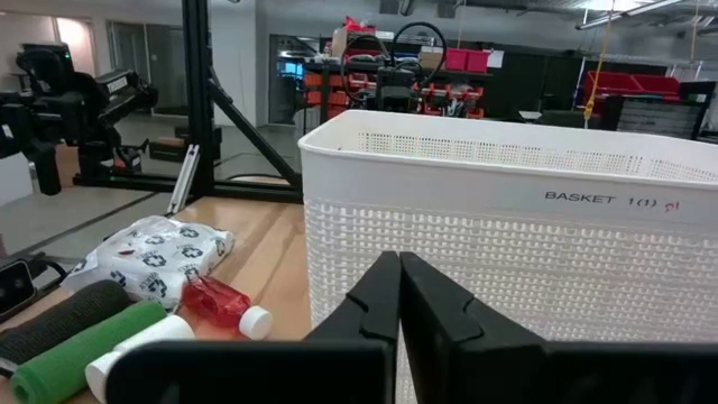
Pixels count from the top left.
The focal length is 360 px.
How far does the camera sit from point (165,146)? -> Maybe 361.1 cm.
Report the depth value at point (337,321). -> Approximately 6.4 cm.
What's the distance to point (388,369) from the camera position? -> That's 3.6 cm.
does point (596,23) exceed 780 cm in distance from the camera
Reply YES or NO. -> NO
